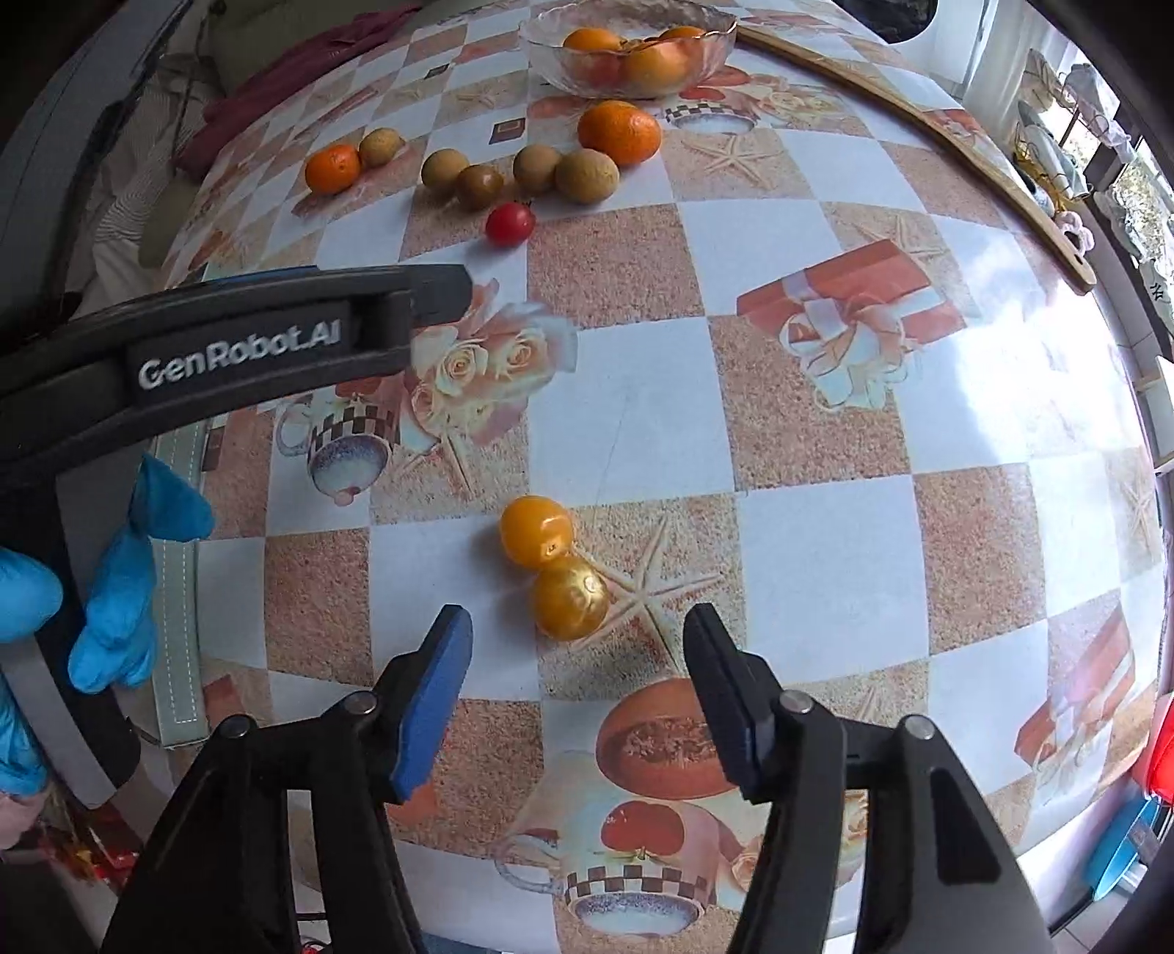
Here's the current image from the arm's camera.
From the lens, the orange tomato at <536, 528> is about five inches away.
